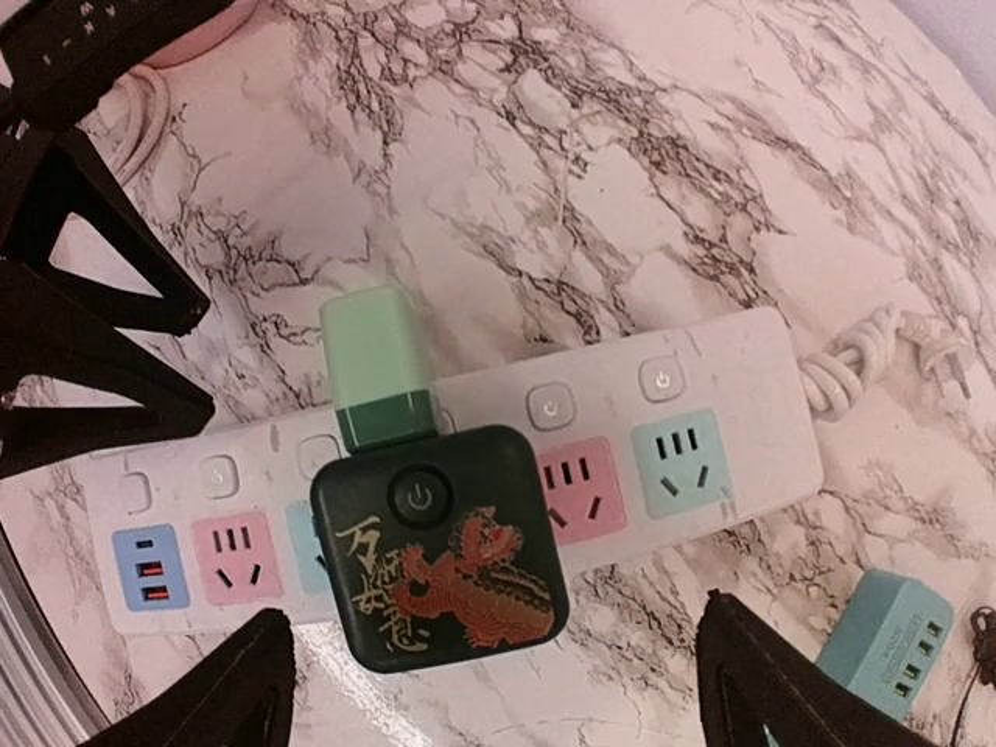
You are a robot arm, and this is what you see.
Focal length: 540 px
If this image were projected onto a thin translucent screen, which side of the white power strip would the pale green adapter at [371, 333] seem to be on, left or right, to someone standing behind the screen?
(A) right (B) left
A
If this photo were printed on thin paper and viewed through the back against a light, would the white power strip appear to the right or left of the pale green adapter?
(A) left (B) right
A
